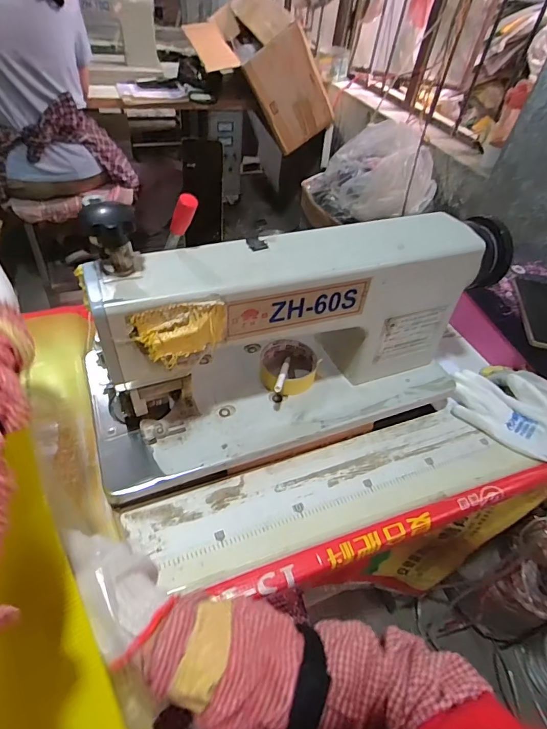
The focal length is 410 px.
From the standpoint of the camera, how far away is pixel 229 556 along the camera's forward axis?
455 mm

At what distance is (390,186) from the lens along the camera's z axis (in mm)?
1237

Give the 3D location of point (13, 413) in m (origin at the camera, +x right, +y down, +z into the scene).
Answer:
(-0.154, 0.029, 0.242)

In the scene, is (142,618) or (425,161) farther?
(425,161)

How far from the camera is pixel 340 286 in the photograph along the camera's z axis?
0.444 m

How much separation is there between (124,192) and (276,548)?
1.448 metres

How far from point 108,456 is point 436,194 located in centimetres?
136.2

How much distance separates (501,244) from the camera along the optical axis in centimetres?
53.2

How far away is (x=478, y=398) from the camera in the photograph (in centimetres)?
61.7

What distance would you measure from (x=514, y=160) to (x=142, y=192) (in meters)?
1.825

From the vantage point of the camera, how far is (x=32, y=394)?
55.5 centimetres

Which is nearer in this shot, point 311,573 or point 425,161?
point 311,573

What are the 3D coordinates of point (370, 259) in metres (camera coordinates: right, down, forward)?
(0.108, -0.116, 0.453)

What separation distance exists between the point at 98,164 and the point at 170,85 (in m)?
0.602

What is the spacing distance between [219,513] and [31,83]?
1396 mm

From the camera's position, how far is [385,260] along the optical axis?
0.453 m

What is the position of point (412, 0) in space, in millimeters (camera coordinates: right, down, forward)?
(504, -1318, 1473)

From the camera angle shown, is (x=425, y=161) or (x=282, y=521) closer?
(x=282, y=521)

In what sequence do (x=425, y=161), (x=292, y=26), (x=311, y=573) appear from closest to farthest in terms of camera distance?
1. (x=311, y=573)
2. (x=425, y=161)
3. (x=292, y=26)

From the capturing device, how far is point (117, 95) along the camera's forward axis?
5.259 ft

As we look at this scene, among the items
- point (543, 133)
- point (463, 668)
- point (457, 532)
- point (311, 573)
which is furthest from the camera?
point (543, 133)

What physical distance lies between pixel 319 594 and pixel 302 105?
1731 millimetres

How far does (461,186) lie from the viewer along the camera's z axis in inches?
50.65
